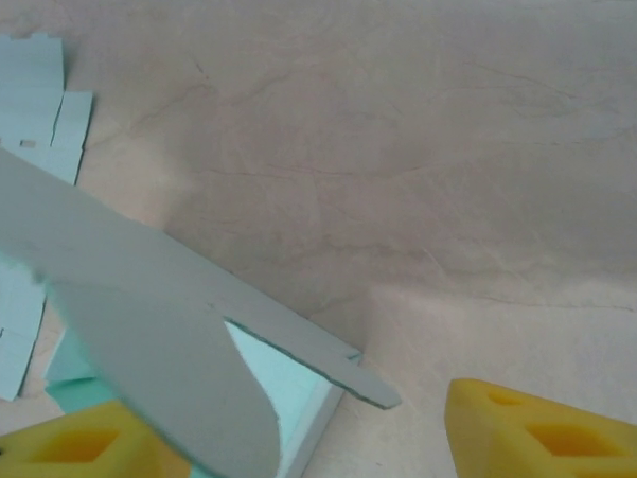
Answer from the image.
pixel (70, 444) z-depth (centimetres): 7.0
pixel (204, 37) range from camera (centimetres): 28.5
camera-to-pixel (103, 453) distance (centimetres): 6.1
